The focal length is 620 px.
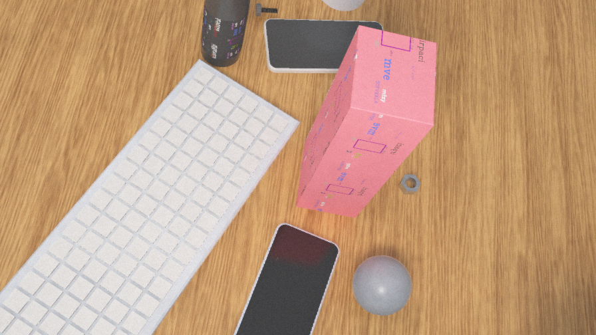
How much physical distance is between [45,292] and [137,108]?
0.683 feet

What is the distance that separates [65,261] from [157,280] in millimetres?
84

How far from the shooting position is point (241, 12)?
60.3cm

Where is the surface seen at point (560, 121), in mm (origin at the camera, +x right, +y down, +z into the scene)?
(317, -56, 745)

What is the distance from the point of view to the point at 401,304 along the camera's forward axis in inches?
22.45

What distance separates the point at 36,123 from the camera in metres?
0.618

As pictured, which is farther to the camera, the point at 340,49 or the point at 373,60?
the point at 340,49

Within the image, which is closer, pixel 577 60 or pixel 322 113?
pixel 322 113

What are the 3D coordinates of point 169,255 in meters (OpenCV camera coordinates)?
(-0.120, 0.082, 0.577)

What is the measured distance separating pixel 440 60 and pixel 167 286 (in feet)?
1.373

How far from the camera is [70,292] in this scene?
1.786ft

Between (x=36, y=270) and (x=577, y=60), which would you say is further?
(x=577, y=60)

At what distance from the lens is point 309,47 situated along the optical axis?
0.708 meters

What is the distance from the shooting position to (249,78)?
686mm

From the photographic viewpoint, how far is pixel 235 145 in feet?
2.083

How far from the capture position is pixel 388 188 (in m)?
0.664

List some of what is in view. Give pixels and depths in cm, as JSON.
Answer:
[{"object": "keyboard", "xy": [149, 214], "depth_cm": 58.6}, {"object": "ball", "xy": [382, 285], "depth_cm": 56.2}, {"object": "nut", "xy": [412, 181], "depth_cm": 66.8}, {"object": "phone", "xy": [308, 44], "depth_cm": 70.9}]

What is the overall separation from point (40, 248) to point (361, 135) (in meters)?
0.308
